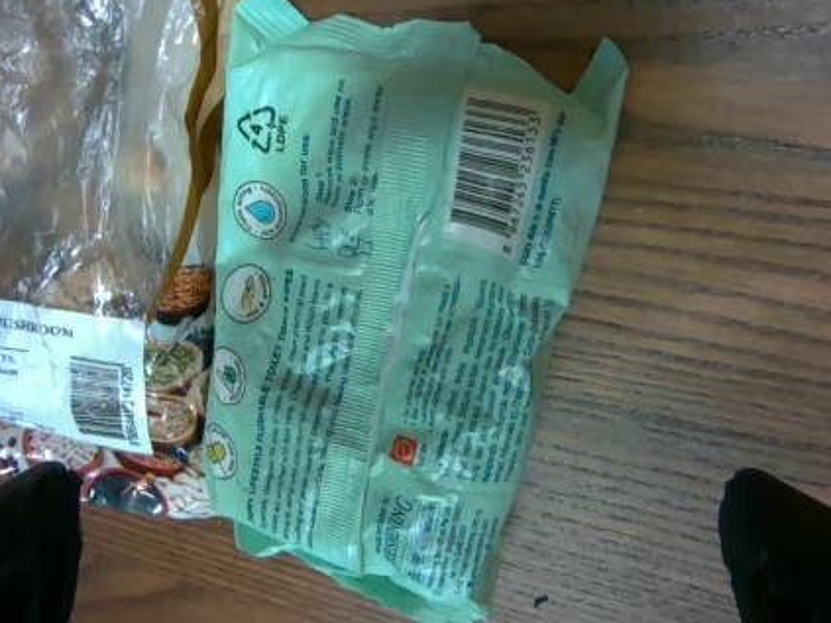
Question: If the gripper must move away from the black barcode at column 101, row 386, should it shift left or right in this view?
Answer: right

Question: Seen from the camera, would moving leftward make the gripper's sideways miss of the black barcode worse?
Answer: no

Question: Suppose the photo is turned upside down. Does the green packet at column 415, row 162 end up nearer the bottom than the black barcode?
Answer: yes

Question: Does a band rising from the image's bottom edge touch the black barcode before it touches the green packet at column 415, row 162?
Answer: yes

